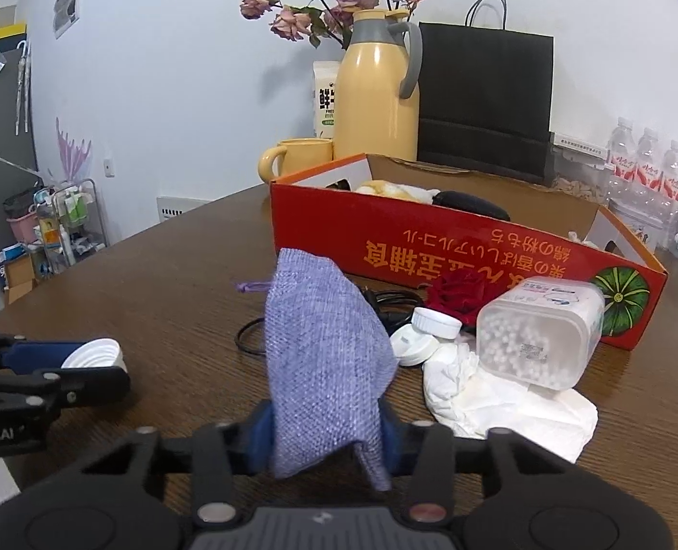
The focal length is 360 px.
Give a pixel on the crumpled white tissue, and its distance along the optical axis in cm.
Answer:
[506, 409], 15.5 cm

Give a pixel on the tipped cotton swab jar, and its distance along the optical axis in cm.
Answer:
(540, 332), 15.8 cm

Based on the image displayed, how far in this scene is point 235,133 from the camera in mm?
959

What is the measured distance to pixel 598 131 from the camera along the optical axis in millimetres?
535

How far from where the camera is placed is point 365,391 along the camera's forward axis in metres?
0.113

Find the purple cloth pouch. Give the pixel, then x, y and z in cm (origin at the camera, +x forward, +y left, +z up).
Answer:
(323, 360), at (12.3, 0.5, -3.0)

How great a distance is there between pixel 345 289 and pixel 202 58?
1.083 metres

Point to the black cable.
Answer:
(251,336)

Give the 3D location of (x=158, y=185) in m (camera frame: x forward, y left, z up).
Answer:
(1.207, 0.670, 0.359)

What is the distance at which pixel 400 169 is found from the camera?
1.526 feet

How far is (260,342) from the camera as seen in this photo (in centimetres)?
21.8

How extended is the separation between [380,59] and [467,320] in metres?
0.451

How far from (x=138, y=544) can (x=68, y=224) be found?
5.911 ft

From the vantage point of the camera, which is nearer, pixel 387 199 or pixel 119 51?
pixel 387 199

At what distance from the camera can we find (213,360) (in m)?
0.201

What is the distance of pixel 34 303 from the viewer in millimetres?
261

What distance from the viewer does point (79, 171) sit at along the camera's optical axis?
1.482 metres

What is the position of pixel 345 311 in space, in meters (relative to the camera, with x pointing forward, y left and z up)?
(0.150, -0.003, -0.015)

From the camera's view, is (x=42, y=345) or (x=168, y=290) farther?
(x=168, y=290)

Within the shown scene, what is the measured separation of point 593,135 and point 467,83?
11.03 inches
